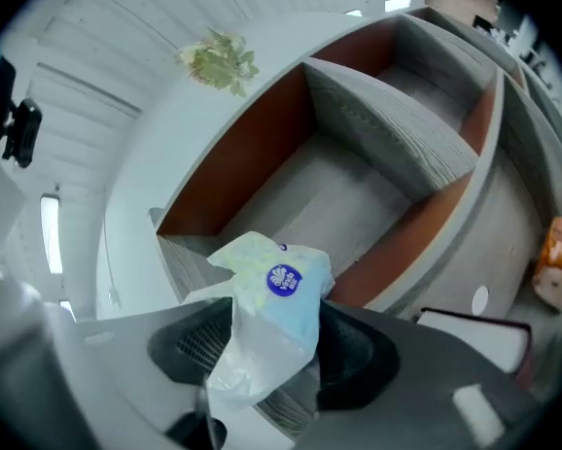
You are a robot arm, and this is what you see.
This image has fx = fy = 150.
Is the camera closer to the pack near <276, 297> than to pixel <285, 143>? Yes.
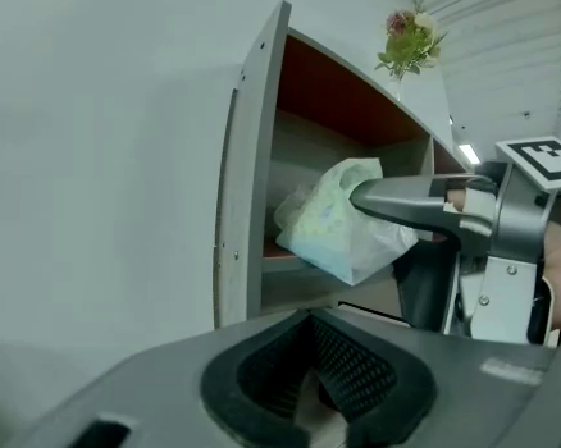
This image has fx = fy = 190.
Is the camera closer to pixel <142, 334> than to the pack near <337, 231>? No.
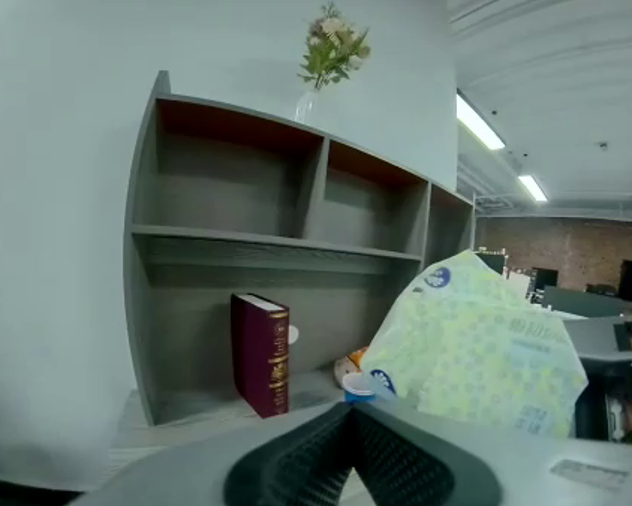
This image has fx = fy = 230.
Is the camera closer to pixel <222, 367> than to pixel <270, 333>? No.
